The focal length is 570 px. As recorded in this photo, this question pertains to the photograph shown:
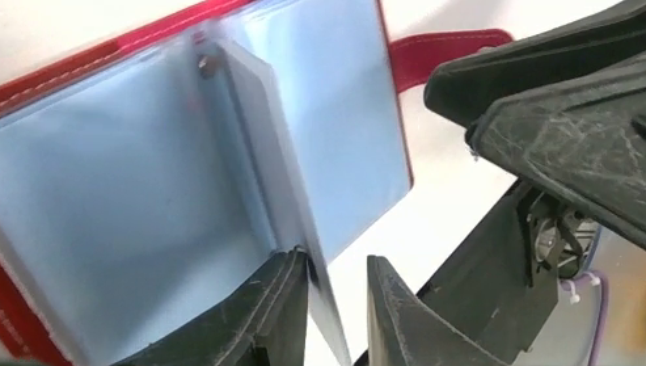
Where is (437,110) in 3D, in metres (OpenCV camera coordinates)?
(0.035, -0.022, 0.173)

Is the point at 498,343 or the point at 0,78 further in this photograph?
the point at 498,343

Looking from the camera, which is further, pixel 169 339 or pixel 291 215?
pixel 291 215

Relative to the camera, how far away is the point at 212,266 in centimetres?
17.4

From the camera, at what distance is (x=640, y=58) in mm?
125

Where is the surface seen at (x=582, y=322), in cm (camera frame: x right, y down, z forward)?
(23.2, 12.4, 49.1)

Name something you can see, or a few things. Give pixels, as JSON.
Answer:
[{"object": "clear pocket leaf", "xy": [278, 160]}]

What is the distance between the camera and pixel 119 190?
14.9 centimetres

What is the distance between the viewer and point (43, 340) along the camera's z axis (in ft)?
0.471

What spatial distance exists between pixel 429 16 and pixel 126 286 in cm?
16.3

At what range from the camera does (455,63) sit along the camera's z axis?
0.548 feet

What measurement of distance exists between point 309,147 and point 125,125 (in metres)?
0.066

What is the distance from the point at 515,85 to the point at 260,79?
78mm

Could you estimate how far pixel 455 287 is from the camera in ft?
0.998

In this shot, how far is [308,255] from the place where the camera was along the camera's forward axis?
156 millimetres

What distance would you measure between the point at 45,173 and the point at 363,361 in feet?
0.565

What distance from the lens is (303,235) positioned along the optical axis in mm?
159

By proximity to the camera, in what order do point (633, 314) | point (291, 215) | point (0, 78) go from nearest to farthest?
point (0, 78)
point (291, 215)
point (633, 314)
